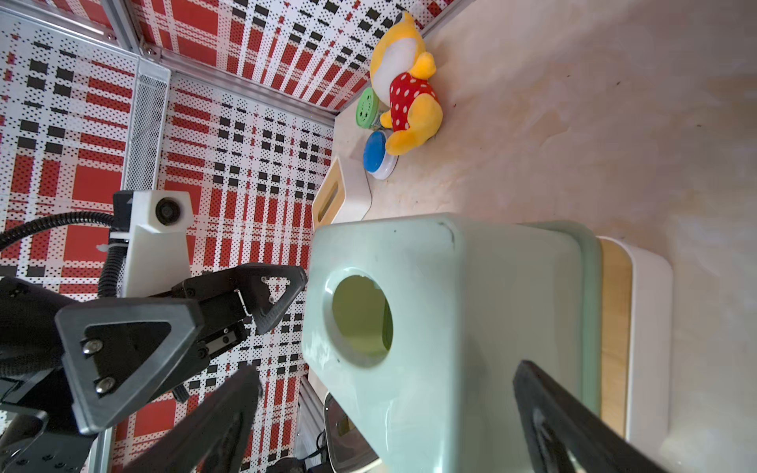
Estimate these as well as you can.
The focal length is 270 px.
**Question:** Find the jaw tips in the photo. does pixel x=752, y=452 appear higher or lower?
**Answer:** Lower

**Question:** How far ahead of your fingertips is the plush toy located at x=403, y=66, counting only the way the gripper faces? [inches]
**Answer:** Approx. 15.2 inches

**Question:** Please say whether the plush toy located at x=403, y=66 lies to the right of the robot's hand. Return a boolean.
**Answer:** True

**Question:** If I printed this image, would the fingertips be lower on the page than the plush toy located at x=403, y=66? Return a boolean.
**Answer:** True

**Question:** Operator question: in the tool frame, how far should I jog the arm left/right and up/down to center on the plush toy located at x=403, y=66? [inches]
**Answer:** 1.1 inches to the right, 4.6 inches up

